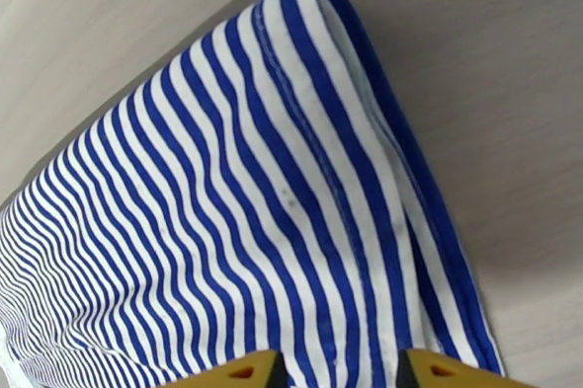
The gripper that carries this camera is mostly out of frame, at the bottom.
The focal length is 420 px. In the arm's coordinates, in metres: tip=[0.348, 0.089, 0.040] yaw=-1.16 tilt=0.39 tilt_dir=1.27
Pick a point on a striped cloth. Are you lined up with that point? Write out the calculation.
Striped cloth: pixel (253, 204)
Going straight down, the gripper lands at: (382, 317)
Error right in the image: about -0.038 m
Error up in the image: about 0.031 m
Image right, in the arm's axes = (cos(yaw), sin(yaw)) = (cos(-1.16), sin(-1.16)) = (0.399, -0.917)
Image up, in the arm's axes = (-sin(yaw), cos(yaw)) = (0.917, 0.399)
Move = error right * image right + error up * image up = -0.038 * (0.399, -0.917) + 0.031 * (0.917, 0.399) = (0.013, 0.047) m
New position = tip + move = (0.348, 0.089) + (0.013, 0.047) = (0.361, 0.136) m
Length of the move = sqrt(0.013^2 + 0.047^2) = 0.049 m
Lined up (within 0.02 m)? 0.049 >= 0.02, so no
